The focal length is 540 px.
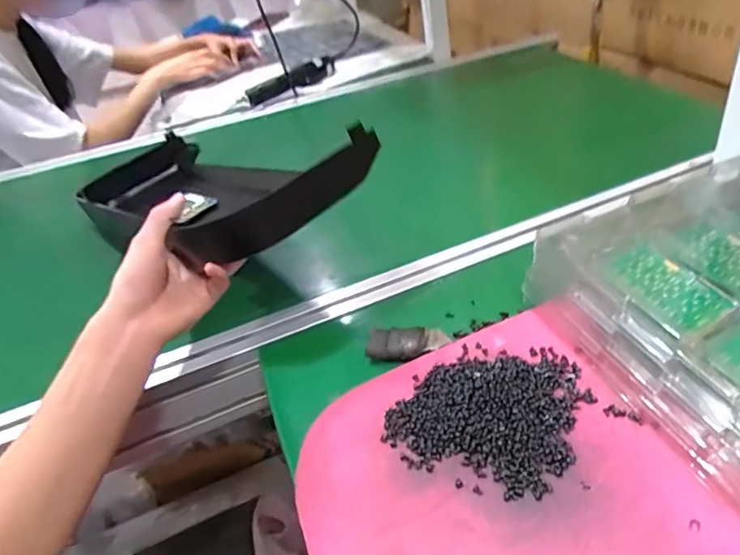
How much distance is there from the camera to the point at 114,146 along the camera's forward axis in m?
1.050

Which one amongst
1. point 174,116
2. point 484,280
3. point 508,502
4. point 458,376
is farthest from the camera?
point 174,116

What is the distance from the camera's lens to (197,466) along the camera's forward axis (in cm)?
116.1

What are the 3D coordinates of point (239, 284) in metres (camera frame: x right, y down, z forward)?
(-0.134, 0.007, 0.587)

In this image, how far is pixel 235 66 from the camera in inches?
50.43

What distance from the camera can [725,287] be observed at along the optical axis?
1.222 feet

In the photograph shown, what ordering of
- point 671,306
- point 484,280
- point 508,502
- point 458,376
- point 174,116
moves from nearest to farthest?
1. point 508,502
2. point 671,306
3. point 458,376
4. point 484,280
5. point 174,116

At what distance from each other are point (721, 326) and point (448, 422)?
20.7 cm

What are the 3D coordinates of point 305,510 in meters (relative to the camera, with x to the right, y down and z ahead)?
(-0.042, 0.157, 0.367)

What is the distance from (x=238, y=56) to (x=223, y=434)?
857 millimetres

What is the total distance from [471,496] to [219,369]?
0.284m

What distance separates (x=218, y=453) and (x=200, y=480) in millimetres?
102

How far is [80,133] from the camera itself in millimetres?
1171

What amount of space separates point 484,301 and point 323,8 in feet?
4.476

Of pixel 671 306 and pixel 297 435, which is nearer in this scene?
pixel 671 306

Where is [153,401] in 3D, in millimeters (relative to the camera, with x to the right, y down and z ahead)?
(-198, 116, 530)

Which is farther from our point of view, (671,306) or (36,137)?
(36,137)

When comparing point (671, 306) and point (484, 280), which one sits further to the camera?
point (484, 280)

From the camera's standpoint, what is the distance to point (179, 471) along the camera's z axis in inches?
45.41

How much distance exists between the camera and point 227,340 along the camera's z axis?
1.790ft

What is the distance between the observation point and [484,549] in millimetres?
322

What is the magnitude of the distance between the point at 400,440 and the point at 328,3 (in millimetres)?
1547

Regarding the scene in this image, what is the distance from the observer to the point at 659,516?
0.312 meters
